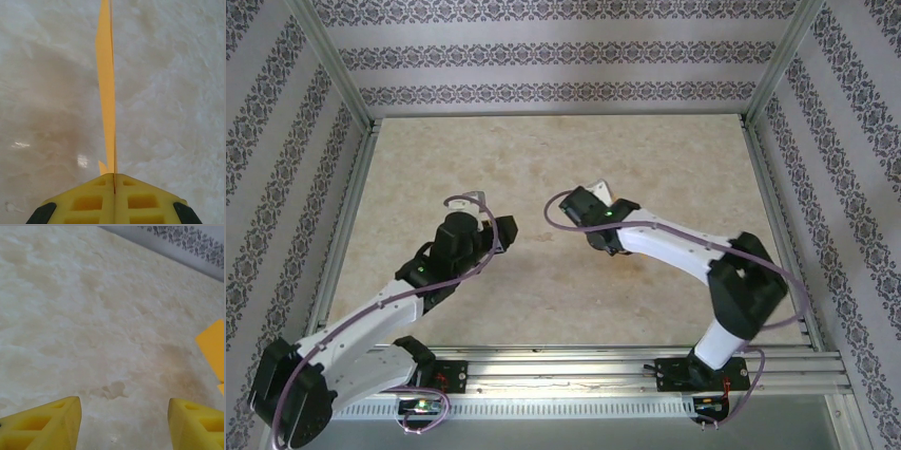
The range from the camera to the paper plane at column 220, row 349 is 0.30 m.
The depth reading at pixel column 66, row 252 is 0.38 m.
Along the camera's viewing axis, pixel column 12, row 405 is 0.22 m out.
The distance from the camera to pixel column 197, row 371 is 0.39 m.
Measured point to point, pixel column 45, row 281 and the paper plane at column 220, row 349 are 0.32 m apart.
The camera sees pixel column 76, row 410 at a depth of 0.09 m.
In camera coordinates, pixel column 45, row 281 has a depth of 0.32 m.
